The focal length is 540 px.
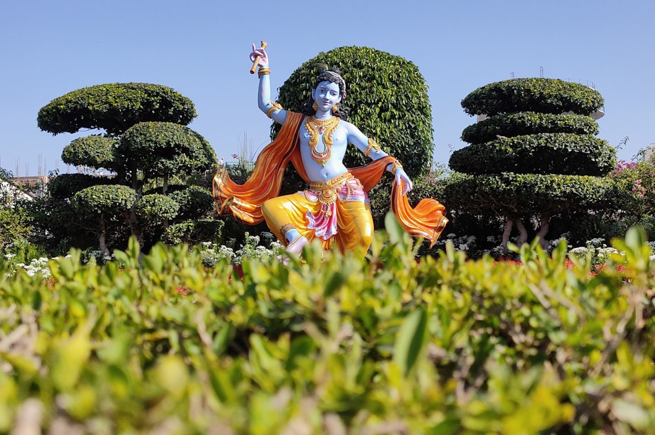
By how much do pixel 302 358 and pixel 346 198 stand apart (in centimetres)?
465

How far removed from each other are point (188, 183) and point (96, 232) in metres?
3.10

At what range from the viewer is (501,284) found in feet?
4.74

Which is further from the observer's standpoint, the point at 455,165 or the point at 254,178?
the point at 455,165

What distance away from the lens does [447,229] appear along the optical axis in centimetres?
1040

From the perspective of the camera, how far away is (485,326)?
140cm

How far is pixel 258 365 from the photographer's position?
3.11ft

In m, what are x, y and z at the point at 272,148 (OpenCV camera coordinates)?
(-0.62, -0.78, 6.03)

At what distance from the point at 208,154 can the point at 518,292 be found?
25.9ft

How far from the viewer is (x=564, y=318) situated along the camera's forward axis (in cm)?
117

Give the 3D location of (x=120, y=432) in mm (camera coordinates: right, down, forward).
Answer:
(-279, 290, 727)

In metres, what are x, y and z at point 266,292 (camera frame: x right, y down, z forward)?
(-0.15, 0.19, 1.36)

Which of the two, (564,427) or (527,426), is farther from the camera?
(564,427)

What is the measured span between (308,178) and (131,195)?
11.7 feet

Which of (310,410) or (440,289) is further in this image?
(440,289)

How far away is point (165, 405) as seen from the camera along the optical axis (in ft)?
2.43

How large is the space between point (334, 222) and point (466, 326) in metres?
4.32

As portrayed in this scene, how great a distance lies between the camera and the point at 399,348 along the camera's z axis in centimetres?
93

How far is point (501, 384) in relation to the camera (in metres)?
0.84

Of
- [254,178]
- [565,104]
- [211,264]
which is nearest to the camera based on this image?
[254,178]

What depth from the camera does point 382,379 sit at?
100 centimetres

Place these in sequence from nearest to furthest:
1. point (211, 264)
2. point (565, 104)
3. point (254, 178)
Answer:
1. point (254, 178)
2. point (211, 264)
3. point (565, 104)

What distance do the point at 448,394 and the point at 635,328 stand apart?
50 cm
